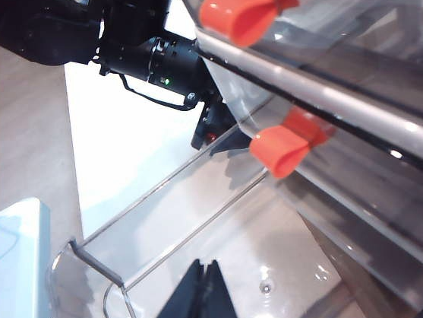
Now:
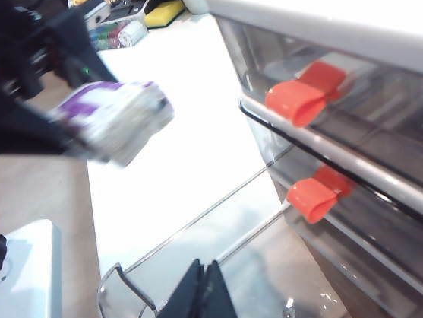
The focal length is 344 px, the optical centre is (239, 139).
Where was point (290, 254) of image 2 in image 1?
[276, 225]
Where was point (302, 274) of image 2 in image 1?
[288, 244]
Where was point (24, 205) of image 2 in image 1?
[29, 187]
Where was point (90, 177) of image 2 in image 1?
[76, 154]
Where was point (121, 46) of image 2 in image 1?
hidden
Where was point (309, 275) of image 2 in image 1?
[295, 246]
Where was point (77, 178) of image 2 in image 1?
hidden
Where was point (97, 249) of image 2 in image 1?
[82, 226]
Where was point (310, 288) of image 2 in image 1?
[295, 259]
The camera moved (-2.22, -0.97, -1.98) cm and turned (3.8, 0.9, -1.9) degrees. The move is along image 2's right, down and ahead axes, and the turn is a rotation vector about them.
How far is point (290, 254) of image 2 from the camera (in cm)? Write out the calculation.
Same point in image 1: (276, 225)
Lens distortion: small
With the camera's turn undone = (276, 225) rotated by (-3.8, -0.9, 1.9) degrees = (268, 251)
Shift in x = 268 - 290 = -22 px
Pixels from centre = 268 - 239 = 29 px
Depth = (focal length × move right - pixels from centre × move ahead) / shift = (344 × (-2.22) - 29 × (-1.98)) / (-22) = (-763.68 - (-57.42)) / (-22) = -706.26 / (-22) = 32.1 cm
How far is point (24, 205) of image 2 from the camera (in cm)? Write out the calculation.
Same point in image 1: (29, 187)
Lens distortion: small
With the camera's turn undone = (29, 187) rotated by (-3.8, -0.9, 1.9) degrees = (17, 204)
Shift in x = 17 - 24 = -7 px, too small to triangulate
Estimated depth ≈ 169.5 cm
